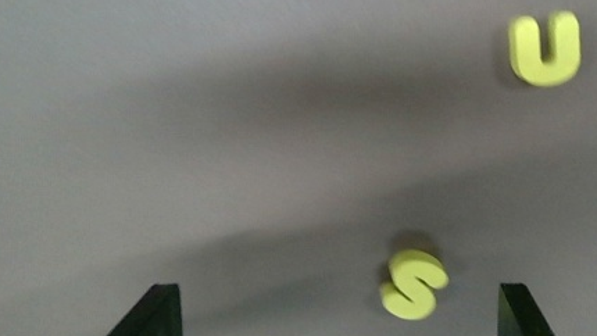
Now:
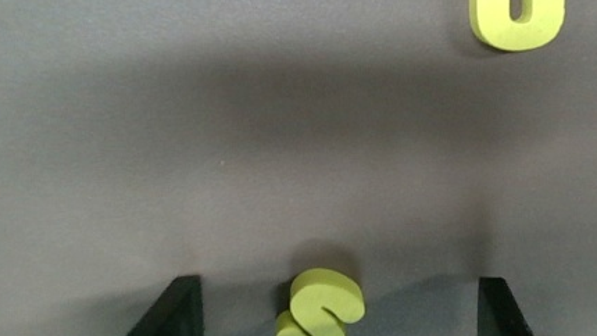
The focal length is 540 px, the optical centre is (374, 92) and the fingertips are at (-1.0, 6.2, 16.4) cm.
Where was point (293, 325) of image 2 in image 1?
[396, 291]
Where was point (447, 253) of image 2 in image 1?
[504, 234]
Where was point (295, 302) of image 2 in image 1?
[396, 275]
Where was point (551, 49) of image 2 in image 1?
[573, 82]
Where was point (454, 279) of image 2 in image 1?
[511, 255]
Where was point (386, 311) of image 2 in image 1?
[463, 279]
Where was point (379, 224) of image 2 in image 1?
[449, 213]
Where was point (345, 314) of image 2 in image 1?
[433, 282]
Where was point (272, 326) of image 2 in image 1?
[378, 292]
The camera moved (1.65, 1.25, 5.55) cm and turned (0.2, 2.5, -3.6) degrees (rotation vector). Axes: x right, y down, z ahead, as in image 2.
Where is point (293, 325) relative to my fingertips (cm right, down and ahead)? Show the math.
In image 1: (396, 291)
Lens distortion: small
With the camera's turn undone = (396, 291) rotated by (-0.2, -2.5, 3.6) degrees = (360, 293)
Disparity in x = 360 − 293 = 67 px
Pixels from centre = 360 − 374 = -14 px
Depth = (focal length × move right − pixels from centre × move ahead) ÷ disparity = (540 × 1.65 − (-14) × 5.55) ÷ 67 = (891 − (-77.7)) ÷ 67 = 968.7 ÷ 67 = 14.5 cm
Right of the camera = (x − centre x) × depth ÷ focal length = (293 − 374) × 14.5 ÷ 540 = -2.2 cm
Down from the camera = (y − centre y) × depth ÷ focal length = (325 − 92) × 14.5 ÷ 540 = 6.3 cm
From the fingertips = (right, down, depth) − fingertips = (-2.2, 6.3, 14.5) − (-1.0, 6.2, 16.4) = (-1.2, 0.1, -1.9) cm
Would the fingertips close on that exact spot? yes
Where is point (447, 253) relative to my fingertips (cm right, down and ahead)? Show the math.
In image 1: (504, 234)
Lens distortion: small
With the camera's turn undone = (504, 234) rotated by (-0.2, -2.5, 3.6) degrees = (470, 242)
Disparity in x = 470 − 447 = 23 px
Pixels from centre = 470 − 374 = 96 px
Depth = (focal length × move right − pixels from centre × move ahead) ÷ disparity = (540 × 1.65 − 96 × 5.55) ÷ 23 = (891 − 532.8) ÷ 23 = 358.2 ÷ 23 = 15.6 cm
Right of the camera = (x − centre x) × depth ÷ focal length = (447 − 374) × 15.6 ÷ 540 = 2.1 cm
Down from the camera = (y − centre y) × depth ÷ focal length = (253 − 92) × 15.6 ÷ 540 = 4.7 cm
From the fingertips = (right, down, depth) − fingertips = (2.1, 4.7, 15.6) − (-1.0, 6.2, 16.4) = (3.1, -1.5, -0.8) cm
Would the fingertips close on that exact spot? maybe
